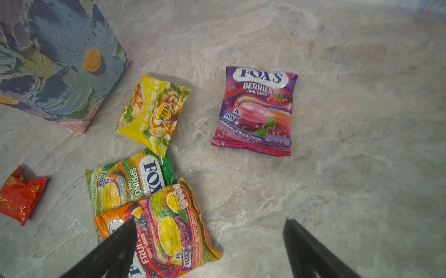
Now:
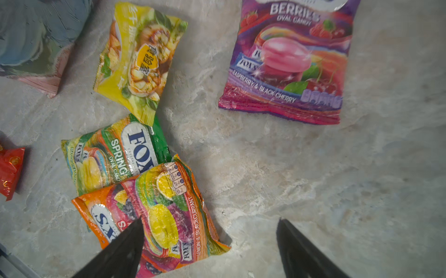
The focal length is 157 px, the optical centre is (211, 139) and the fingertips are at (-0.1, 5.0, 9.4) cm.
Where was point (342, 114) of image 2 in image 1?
[294, 149]
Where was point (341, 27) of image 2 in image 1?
[285, 97]
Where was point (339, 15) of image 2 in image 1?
[283, 90]
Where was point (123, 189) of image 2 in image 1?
[139, 206]
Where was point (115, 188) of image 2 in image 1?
[132, 205]
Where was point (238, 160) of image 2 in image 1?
[226, 183]
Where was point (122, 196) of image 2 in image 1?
[138, 211]
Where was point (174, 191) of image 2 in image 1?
[179, 206]
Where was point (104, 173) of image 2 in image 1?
[122, 194]
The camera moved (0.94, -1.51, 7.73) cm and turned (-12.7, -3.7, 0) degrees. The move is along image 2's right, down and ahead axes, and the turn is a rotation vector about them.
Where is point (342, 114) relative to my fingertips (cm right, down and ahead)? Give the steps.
Same point in image 1: (294, 149)
Lens distortion: small
Without the rotation = (294, 149) rotated by (12.7, 3.7, 0) degrees = (308, 114)
Disparity in x = 308 - 342 = -34 px
Pixels from centre = 308 - 211 = 97 px
Depth = (focal length · move right - pixels from centre · move ahead) / disparity = (157 · 0.94 - 97 · 7.73) / (-34) = (147.58 - 749.81) / (-34) = -602.23 / (-34) = 17.7 cm
Right of the camera ≈ 15.0 cm
Down from the camera ≈ -2.7 cm
Offset = (right, down, depth) - fingertips = (15.0, -2.7, 17.7) - (-0.1, 5.0, 9.4) = (15.1, -7.7, 8.3) cm
Between the fingers? no
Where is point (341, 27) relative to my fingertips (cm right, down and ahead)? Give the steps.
Same point in image 1: (285, 97)
Lens distortion: small
Without the rotation = (285, 97) rotated by (12.7, 3.7, 0) degrees = (306, 54)
Disparity in x = 306 - 341 = -35 px
Pixels from centre = 306 - 211 = 95 px
Depth = (focal length · move right - pixels from centre · move ahead) / disparity = (157 · 0.94 - 95 · 7.73) / (-35) = (147.58 - 734.35) / (-35) = -586.77 / (-35) = 16.8 cm
Right of the camera ≈ 14.1 cm
Down from the camera ≈ -11.3 cm
Offset = (right, down, depth) - fingertips = (14.1, -11.3, 16.8) - (-0.1, 5.0, 9.4) = (14.2, -16.3, 7.4) cm
Between the fingers? no
